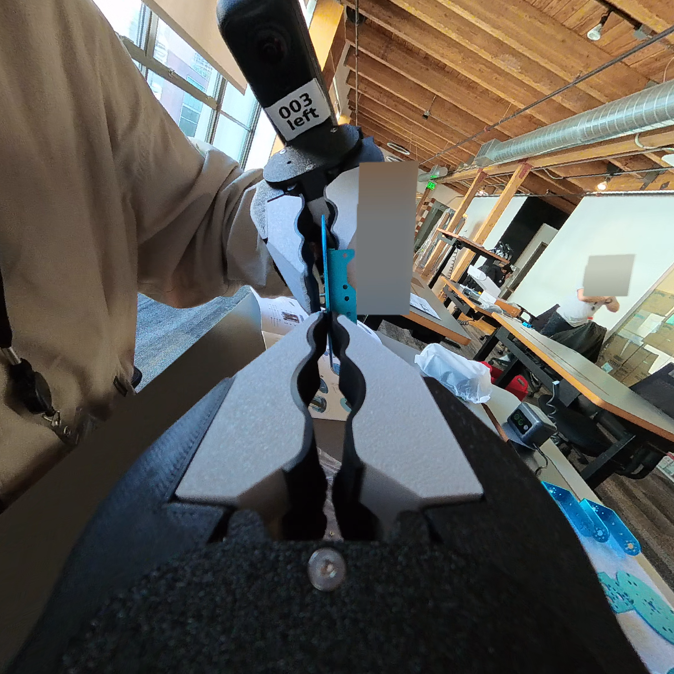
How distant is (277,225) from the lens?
0.20 meters

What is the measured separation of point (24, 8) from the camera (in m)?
0.22

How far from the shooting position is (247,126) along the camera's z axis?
13.844ft

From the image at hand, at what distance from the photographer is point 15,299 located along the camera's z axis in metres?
0.23

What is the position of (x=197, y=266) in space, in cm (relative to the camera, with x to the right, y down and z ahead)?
(-17.4, -8.5, 39.4)

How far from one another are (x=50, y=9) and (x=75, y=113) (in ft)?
0.20

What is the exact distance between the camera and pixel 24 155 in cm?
22.2

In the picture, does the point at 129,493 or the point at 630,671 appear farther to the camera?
the point at 129,493

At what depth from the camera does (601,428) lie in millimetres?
2040

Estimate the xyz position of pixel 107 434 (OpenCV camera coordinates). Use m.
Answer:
(-0.211, 0.090, 0.283)

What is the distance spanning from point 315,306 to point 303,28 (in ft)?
0.50

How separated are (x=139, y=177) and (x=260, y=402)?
1.146 ft

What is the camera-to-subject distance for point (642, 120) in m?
3.23

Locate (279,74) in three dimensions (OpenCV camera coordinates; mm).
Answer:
(-35, -156, 195)

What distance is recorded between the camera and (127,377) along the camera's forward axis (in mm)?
360

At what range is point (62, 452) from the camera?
0.26 metres

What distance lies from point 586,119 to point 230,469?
555.6 cm

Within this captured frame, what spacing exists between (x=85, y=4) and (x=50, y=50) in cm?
6.6

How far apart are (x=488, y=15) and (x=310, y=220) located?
16.566 ft

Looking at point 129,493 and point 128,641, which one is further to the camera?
point 129,493
